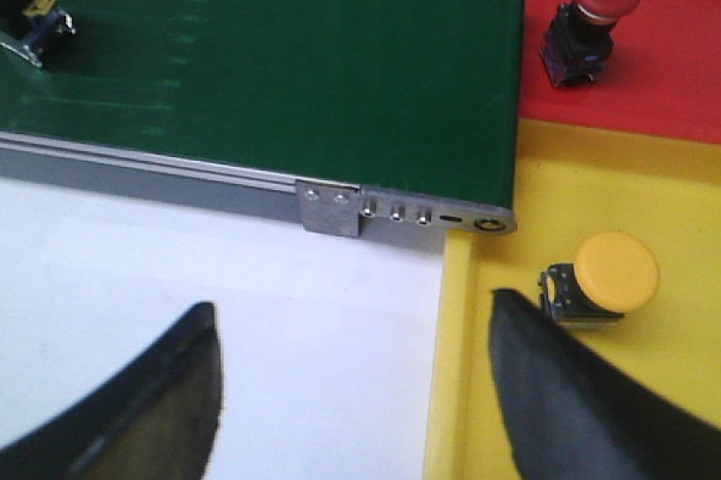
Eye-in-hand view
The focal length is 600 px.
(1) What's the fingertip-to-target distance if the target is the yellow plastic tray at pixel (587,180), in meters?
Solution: 0.301
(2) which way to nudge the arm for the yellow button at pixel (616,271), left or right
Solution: right
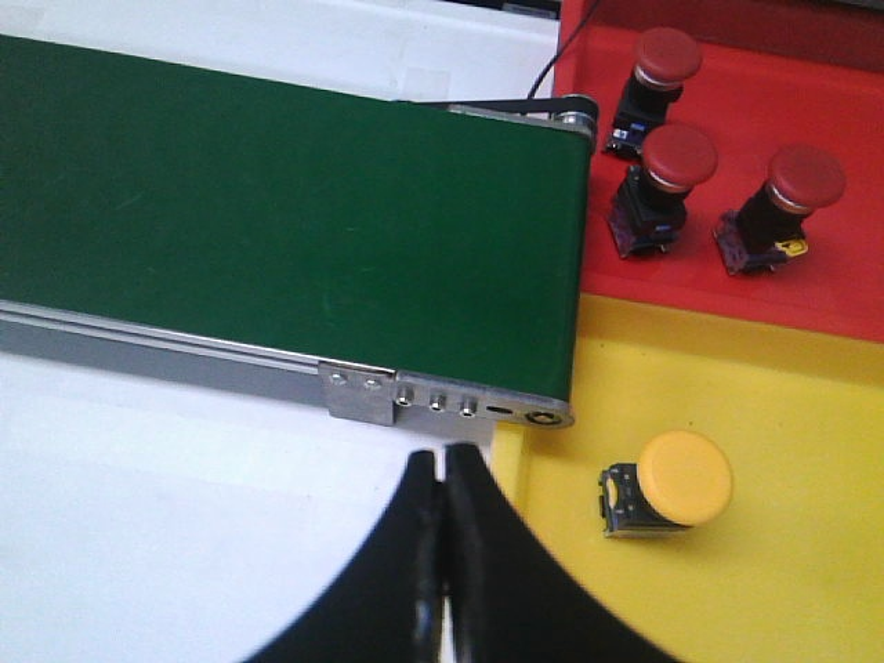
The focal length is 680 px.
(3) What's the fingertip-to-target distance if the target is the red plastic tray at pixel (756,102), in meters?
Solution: 0.444
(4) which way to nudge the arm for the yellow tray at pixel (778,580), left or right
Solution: right
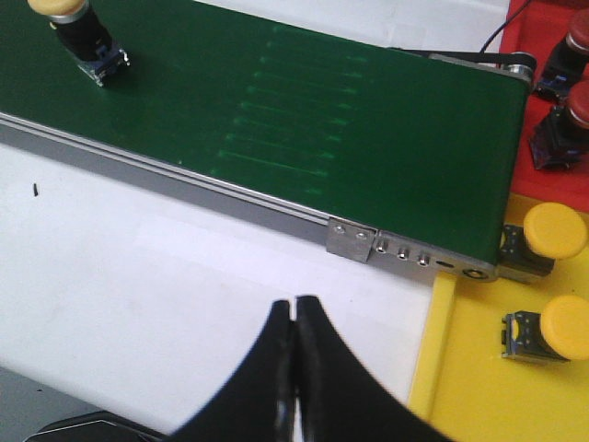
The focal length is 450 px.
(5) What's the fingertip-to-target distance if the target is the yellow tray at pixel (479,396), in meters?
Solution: 0.261
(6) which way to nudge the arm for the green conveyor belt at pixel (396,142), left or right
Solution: right
